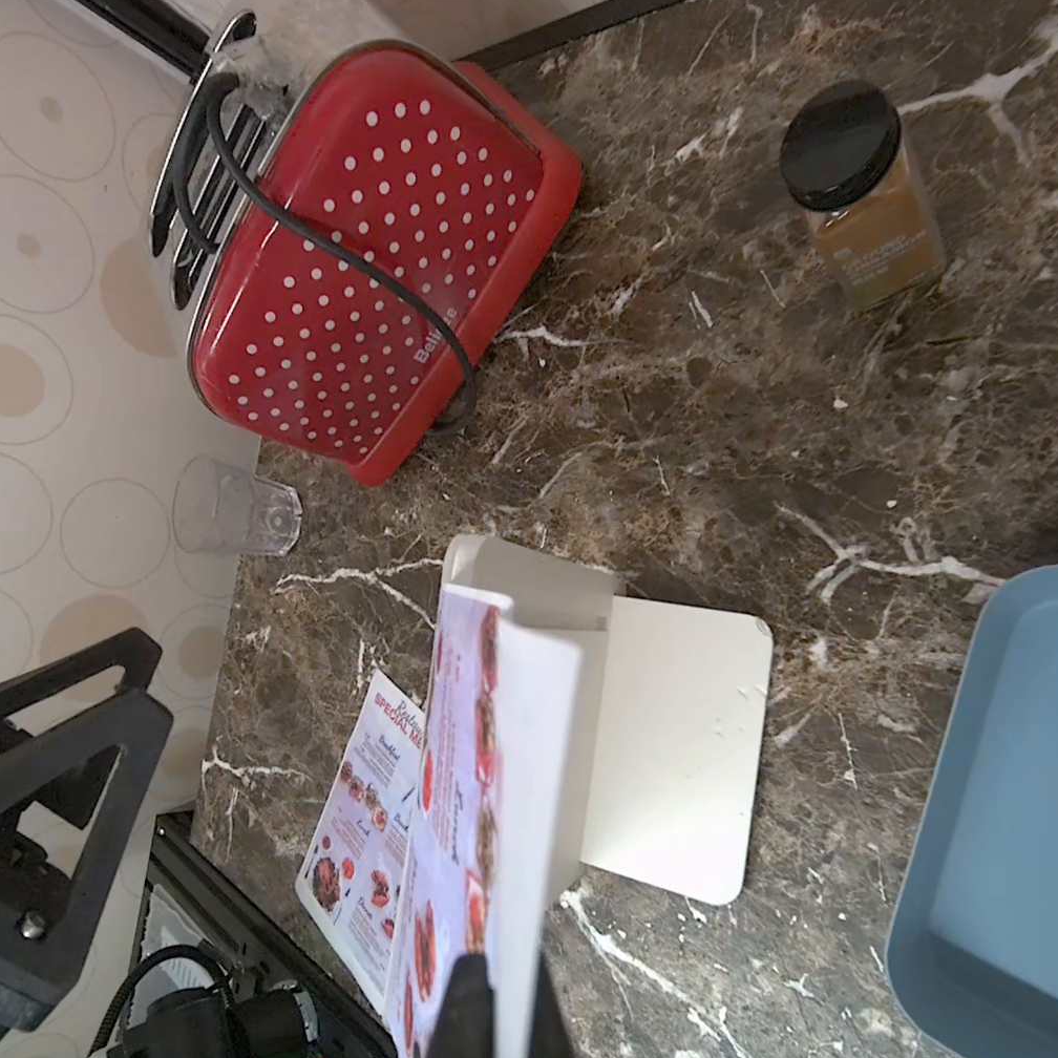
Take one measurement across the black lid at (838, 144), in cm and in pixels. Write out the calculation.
Actual size ~ 4.4 cm
Opposite edges: (802, 108), (877, 183)
Apparent size = sqrt((877 - 802)**2 + (183 - 108)**2) = 106 px
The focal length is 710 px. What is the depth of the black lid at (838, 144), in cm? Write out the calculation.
Depth = focal length * actual size / apparent size = 710 * 4.4 / 106 = 29.5 cm
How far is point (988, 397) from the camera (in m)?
0.328
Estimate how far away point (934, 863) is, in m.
0.310
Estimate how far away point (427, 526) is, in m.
0.562
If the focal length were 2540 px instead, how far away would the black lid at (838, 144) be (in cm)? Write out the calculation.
Depth = focal length * actual size / apparent size = 2540 * 4.4 / 106 = 105.4 cm
